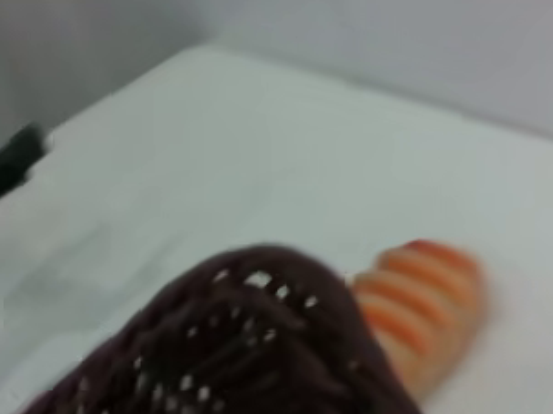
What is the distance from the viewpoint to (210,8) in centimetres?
84.9

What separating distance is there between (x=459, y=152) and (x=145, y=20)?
0.39 m

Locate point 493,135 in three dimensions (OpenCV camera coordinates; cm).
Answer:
(12.8, -4.2, 65.8)

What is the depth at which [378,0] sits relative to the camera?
67.3cm

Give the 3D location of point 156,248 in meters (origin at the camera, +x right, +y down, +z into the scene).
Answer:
(-0.074, 0.026, 0.678)

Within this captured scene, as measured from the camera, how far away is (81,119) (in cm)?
87.5

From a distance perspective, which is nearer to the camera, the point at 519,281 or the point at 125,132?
the point at 519,281

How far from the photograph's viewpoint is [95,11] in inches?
40.04

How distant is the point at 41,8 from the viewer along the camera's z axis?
106.5 cm

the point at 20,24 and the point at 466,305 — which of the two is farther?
the point at 20,24

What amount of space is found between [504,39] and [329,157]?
0.14m

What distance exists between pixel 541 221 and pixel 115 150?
0.35 meters

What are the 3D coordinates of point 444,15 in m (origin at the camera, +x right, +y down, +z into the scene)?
(0.094, -0.108, 0.633)

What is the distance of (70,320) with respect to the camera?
0.64m

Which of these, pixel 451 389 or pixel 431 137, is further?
pixel 431 137

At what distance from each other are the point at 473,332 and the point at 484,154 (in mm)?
165

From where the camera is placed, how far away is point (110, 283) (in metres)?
0.66

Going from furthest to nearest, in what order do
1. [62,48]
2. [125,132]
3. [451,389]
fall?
[62,48]
[125,132]
[451,389]

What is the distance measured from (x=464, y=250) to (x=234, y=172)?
0.20 metres

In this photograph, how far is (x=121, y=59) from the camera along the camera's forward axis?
103.4 cm

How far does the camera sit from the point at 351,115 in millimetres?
736

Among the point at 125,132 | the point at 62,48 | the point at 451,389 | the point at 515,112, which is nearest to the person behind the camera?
the point at 451,389

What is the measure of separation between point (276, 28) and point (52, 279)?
0.24 metres
